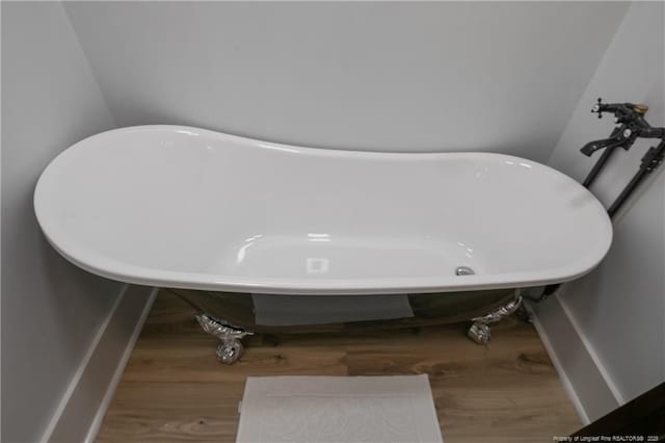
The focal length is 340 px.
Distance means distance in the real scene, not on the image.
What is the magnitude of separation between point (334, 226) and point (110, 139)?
764 mm

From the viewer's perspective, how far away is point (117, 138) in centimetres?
99

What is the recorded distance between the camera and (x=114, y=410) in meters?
1.00

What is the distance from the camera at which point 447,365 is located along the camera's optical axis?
3.70 feet

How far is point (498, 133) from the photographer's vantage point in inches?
46.4

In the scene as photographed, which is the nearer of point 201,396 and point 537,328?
point 201,396

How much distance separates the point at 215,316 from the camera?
2.98ft

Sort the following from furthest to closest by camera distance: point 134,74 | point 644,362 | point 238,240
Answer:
point 238,240, point 134,74, point 644,362

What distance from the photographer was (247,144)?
112cm

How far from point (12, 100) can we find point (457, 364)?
55.3 inches

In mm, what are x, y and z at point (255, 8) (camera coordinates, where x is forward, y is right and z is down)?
(920, -212, -583)

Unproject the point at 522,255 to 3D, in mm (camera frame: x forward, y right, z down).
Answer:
(1135, 642, 114)

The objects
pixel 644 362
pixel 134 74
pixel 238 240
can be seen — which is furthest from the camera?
pixel 238 240

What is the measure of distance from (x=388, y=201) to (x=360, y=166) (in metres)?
0.18

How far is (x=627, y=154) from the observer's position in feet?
3.10

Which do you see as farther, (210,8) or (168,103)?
(168,103)

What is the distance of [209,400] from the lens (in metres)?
1.03

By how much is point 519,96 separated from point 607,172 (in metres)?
0.35

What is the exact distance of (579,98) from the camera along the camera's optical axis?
111 centimetres

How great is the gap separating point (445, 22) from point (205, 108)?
78 centimetres

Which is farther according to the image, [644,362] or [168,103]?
[168,103]

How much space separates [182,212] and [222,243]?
18cm

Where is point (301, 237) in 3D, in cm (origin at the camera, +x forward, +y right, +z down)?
(128, -12, 6)
